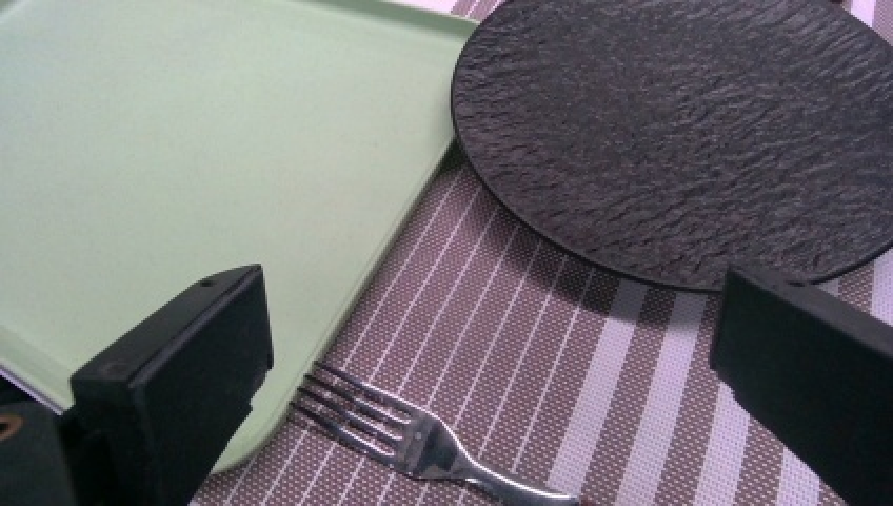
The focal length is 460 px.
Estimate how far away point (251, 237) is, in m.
0.222
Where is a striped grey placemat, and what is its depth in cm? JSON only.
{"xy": [546, 353], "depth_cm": 18.2}
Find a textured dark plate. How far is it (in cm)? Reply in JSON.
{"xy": [675, 125], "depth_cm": 21.6}
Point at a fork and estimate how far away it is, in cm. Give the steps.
Location: (420, 450)
Edges: (423, 479), (448, 428)
Size in the image = sqrt((448 - 423)**2 + (479 - 428)**2) = 57 px
Real size ~ 1.9 cm
Distance = focal length * real size / size in the image = 460 * 1.9 / 57 = 15.3 cm
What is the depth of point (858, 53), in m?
0.218
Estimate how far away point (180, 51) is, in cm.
29.8
